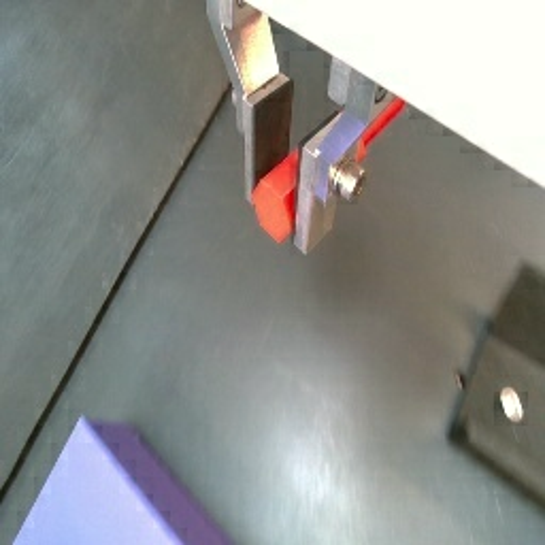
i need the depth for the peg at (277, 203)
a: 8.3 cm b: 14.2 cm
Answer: b
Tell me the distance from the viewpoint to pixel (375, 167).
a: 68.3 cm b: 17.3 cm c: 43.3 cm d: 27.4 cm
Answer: d
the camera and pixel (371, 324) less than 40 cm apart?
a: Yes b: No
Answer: a
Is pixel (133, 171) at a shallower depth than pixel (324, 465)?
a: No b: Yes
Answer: a
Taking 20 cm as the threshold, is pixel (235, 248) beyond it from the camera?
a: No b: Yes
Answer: b
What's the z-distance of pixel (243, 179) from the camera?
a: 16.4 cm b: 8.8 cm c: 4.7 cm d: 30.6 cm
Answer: d
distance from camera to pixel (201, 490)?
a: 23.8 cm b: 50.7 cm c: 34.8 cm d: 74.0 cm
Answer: a
